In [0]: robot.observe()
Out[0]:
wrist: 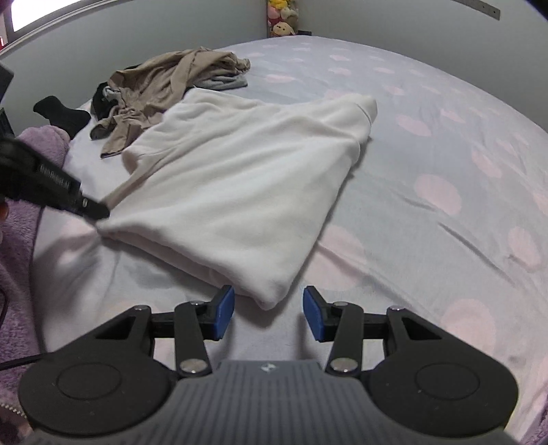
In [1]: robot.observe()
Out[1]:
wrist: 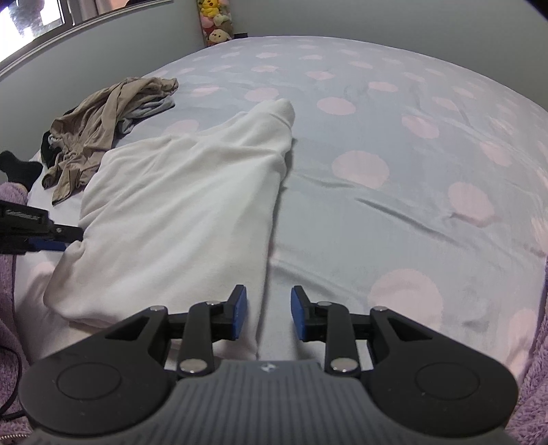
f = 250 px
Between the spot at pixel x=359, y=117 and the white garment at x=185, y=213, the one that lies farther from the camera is the spot at pixel x=359, y=117.
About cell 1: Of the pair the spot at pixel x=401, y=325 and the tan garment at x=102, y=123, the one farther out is the tan garment at x=102, y=123.
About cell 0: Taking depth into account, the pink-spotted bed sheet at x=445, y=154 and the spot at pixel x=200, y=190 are 36 centimetres apart.
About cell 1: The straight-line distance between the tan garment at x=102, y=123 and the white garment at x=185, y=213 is 36 centimetres.
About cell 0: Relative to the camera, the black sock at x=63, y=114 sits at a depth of 42 centimetres.
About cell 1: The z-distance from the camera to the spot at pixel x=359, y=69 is 55 centimetres.
